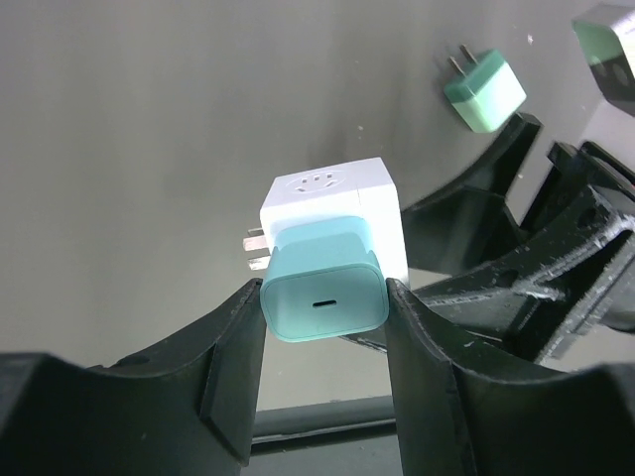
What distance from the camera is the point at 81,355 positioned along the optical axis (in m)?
0.270

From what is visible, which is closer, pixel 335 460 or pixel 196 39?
pixel 196 39

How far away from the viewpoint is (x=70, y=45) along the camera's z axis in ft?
0.757

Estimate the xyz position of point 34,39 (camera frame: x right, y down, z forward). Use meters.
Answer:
(-0.170, -0.117, 0.226)

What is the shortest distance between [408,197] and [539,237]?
165mm

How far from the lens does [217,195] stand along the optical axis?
27.0 centimetres

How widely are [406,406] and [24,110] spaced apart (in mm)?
270

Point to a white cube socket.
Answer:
[332, 212]

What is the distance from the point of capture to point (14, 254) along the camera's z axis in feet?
0.810

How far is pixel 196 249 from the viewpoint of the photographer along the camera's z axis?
0.900ft

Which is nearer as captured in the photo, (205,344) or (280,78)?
(205,344)

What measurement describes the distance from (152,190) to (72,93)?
0.073 metres

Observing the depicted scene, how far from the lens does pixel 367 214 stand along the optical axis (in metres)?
0.163

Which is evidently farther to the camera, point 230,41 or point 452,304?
point 230,41

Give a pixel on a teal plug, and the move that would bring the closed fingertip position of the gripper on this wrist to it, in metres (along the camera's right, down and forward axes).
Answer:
(322, 288), offset (-0.001, -0.003, -0.023)

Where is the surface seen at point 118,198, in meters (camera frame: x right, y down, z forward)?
(-0.135, -0.026, 0.255)

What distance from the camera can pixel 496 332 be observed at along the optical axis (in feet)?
0.540

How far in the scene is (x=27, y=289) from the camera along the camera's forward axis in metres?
0.253

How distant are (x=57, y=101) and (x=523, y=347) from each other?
28.8cm
